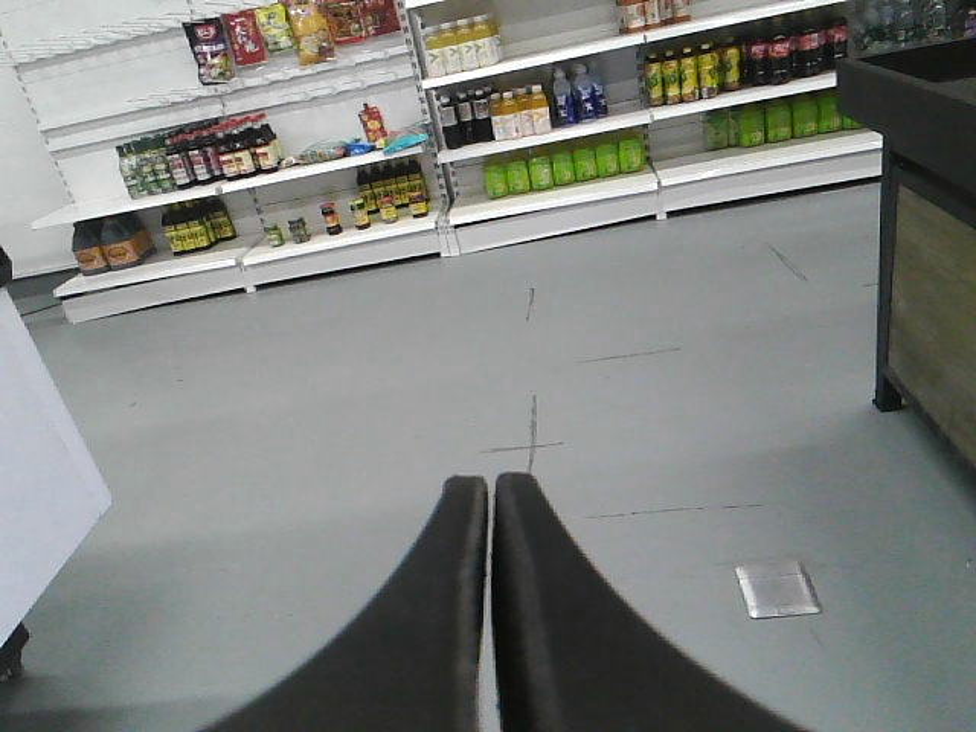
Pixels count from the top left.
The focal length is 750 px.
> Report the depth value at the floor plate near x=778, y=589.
That's 4.2 ft.
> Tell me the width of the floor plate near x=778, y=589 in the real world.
Maybe 0.4 ft.
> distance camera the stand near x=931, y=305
Maybe 4.5 ft.
